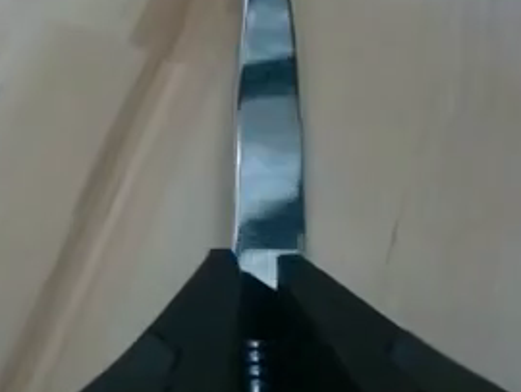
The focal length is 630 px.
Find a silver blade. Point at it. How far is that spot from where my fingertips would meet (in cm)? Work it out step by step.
Where the fingertips would meet: at (258, 279), depth ≈ 11.0 cm
Silver blade: at (267, 107), depth ≈ 11.5 cm
Ahead = object depth - fingertip depth = 11.5 - 11.0 = 0.5 cm
Right of the fingertips ≈ 0.2 cm
Down from the fingertips ≈ -3.1 cm
Total distance = sqrt(ahead^2 + right^2 + down^2) = sqrt(0.5^2 + 0.2^2 + (-3.1)^2) = 3.1 cm
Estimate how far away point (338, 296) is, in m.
0.086
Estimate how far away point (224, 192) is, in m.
0.111
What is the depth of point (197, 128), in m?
0.117
